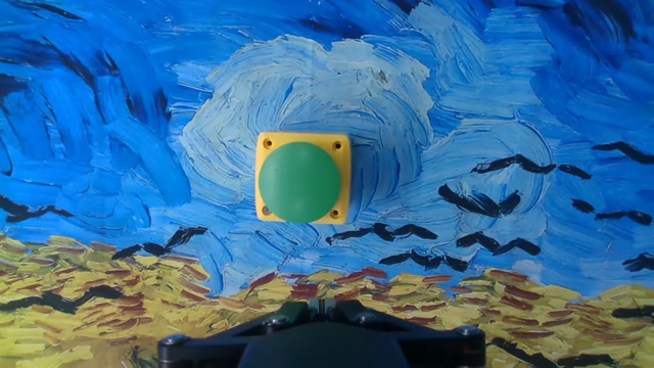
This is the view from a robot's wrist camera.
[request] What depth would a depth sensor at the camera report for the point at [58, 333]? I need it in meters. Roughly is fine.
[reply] 0.45
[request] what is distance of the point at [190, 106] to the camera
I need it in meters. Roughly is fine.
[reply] 0.42
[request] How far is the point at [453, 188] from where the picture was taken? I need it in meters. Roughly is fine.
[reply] 0.41
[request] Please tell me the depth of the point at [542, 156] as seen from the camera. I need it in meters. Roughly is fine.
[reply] 0.41
